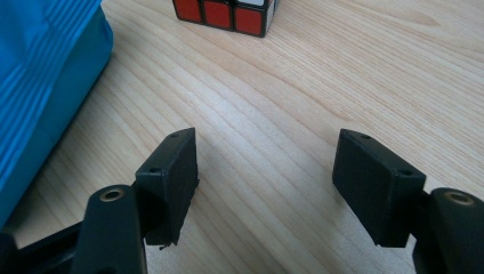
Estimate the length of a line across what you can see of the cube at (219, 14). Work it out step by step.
Real size ≈ 1.5 cm
Edges: (204, 14), (230, 14)
Size in the image = 230 − 204 = 26 px
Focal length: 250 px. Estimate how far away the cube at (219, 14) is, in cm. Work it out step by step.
Depth = focal length × real size / size in the image = 250 × 1.5 / 26 = 14.4 cm
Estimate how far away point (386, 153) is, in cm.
6.9
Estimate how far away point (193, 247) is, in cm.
9.4
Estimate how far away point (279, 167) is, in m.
0.108
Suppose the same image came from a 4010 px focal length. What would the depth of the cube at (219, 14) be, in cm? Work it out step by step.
Depth = focal length × real size / size in the image = 4010 × 1.5 / 26 = 231.3 cm
